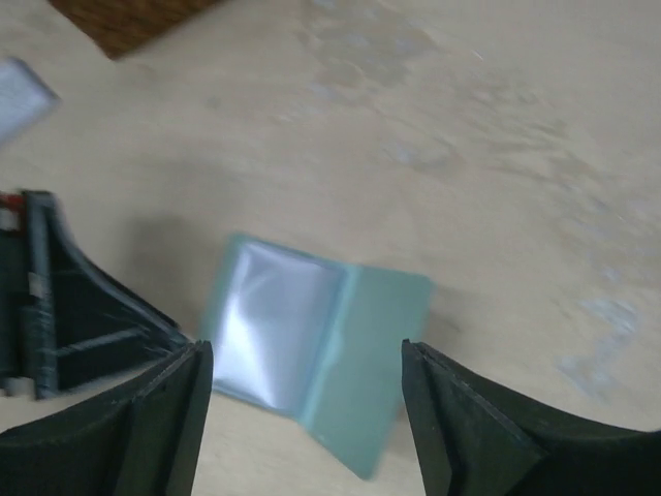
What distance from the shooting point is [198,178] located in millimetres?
320

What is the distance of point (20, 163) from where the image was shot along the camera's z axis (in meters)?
0.349

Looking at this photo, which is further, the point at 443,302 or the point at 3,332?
the point at 443,302

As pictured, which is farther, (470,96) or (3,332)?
(470,96)

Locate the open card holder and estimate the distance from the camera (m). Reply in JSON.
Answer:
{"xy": [374, 342], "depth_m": 0.250}

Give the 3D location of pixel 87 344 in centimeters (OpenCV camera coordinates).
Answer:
(-12.8, 5.1, 23.0)

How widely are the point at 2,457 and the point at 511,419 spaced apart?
7.9 centimetres

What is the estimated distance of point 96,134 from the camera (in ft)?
1.119

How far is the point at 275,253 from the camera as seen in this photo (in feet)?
0.950

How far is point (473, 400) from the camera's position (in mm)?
95

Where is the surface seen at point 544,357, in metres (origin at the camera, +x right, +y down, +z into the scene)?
(0.125, 0.064, 0.264)

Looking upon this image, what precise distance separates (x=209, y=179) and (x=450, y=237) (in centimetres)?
17.1

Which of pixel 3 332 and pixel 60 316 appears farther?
pixel 60 316

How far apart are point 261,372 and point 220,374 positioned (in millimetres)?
26

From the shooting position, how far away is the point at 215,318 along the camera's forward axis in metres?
0.287

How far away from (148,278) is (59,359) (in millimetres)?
101

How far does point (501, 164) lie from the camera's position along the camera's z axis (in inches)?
11.28

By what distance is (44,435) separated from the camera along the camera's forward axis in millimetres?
70
